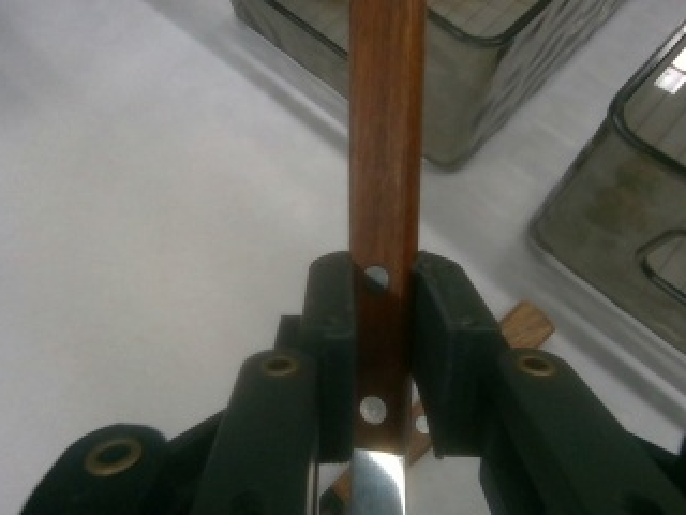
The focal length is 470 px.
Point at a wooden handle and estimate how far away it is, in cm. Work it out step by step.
Position in the image: (382, 108)
Edges: (350, 227), (416, 227)
Size in the image = 416 − 350 = 66 px
Physical size ≈ 1.2 cm
Distance from the camera = focal length × physical size ÷ size in the image = 470 × 1.2 ÷ 66 = 8.5 cm
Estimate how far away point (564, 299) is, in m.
0.18
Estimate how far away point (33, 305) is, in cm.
19.9
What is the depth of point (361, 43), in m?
0.08
